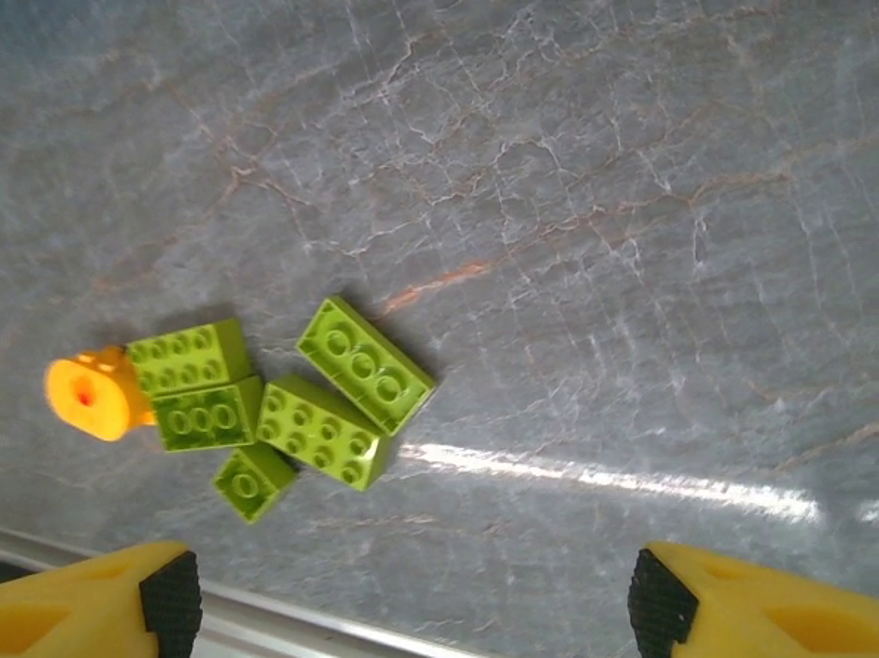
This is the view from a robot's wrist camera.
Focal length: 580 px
1. Using pixel coordinates with the origin at the top-left corner, does the round orange lego at (92, 397) have a larger x value than the green legos?
no
2. In the camera image, is it false that the green legos isn't on the round orange lego at (92, 397)'s left?
no
